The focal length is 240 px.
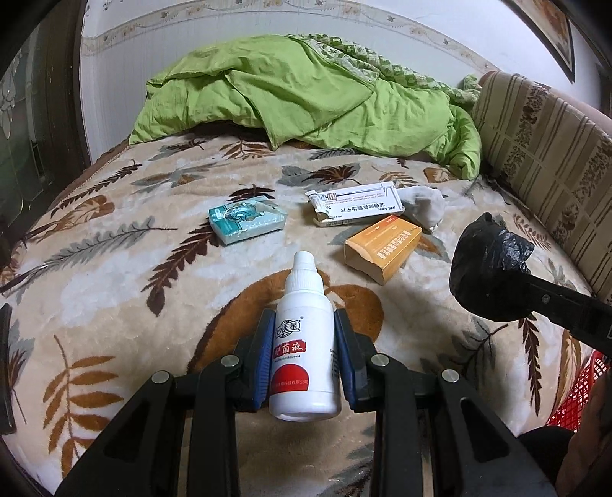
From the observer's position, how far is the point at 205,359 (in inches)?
5.36

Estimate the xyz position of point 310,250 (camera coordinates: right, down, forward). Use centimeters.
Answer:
(0.5, -0.4, 24.1)

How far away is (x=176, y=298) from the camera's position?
17.1cm

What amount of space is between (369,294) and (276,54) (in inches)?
23.00

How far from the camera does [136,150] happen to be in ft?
1.485

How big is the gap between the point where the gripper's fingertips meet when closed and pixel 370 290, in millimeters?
97

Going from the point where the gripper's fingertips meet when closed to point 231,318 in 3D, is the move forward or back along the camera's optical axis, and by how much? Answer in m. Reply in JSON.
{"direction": "forward", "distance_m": 0.035}

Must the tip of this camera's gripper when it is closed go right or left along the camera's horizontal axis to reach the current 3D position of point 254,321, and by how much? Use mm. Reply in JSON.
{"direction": "left", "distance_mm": 37}

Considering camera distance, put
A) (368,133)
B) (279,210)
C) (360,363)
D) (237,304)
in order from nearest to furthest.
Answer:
(360,363)
(237,304)
(279,210)
(368,133)

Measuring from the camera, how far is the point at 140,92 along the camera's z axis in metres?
0.585

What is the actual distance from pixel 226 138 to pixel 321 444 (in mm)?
589

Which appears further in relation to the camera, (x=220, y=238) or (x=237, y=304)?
(x=220, y=238)

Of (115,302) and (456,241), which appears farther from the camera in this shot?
(456,241)

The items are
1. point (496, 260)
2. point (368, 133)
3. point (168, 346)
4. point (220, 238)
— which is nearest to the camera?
point (496, 260)

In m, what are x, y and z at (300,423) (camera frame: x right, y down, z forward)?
(-0.003, 0.099, 0.112)

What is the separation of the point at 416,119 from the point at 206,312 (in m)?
0.676

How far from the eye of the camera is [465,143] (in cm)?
52.4

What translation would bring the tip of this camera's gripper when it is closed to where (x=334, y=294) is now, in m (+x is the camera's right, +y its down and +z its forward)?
(0.026, 0.000, 0.068)

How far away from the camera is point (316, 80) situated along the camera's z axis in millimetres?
470

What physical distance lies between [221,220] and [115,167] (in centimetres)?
42.8

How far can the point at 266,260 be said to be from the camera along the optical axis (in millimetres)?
223

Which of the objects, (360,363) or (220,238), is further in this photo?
(220,238)

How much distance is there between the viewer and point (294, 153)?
0.471 meters

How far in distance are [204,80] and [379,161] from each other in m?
0.483

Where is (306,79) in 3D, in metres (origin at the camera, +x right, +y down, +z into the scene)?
(0.003, -0.425, 0.454)

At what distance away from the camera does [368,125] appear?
54.6 cm

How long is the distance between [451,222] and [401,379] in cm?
34.6
